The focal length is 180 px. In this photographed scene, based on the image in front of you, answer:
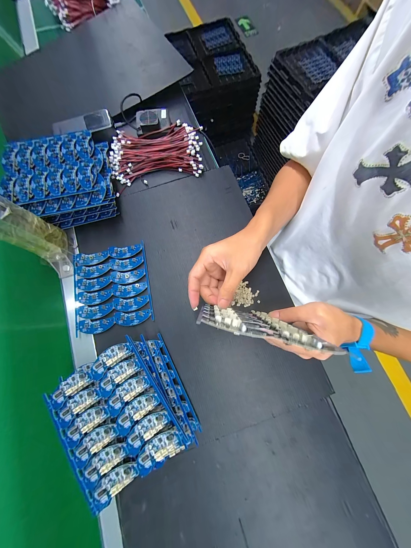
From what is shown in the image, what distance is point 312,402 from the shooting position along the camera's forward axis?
0.945ft

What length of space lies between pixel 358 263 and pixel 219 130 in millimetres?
1243

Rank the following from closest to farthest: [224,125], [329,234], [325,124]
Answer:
[325,124]
[329,234]
[224,125]

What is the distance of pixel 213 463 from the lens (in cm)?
27.6

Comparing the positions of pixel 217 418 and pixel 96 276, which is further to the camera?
pixel 96 276

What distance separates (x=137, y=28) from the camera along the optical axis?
472mm

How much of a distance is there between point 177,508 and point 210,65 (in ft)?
5.439

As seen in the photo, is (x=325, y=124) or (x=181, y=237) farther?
(x=181, y=237)

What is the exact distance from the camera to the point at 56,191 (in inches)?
11.95

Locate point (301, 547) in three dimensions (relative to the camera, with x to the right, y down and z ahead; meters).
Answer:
(0.134, 0.380, 0.248)

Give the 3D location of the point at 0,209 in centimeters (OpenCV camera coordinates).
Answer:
(-27.1, -8.5, 23.6)

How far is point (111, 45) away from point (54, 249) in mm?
588

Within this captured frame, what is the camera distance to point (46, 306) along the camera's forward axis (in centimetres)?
76.7

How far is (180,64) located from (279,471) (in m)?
0.879

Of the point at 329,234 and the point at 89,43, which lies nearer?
the point at 329,234

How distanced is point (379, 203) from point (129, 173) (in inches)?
17.55

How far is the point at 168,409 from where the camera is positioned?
0.237m

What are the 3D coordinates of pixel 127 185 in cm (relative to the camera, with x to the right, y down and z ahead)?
(-17.5, -20.0, 40.2)

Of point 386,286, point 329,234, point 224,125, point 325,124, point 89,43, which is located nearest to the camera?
point 325,124

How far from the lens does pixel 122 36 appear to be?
469mm

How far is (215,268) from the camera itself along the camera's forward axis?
26.0 cm

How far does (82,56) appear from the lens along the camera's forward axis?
0.497 metres

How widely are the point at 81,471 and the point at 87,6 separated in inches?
43.54
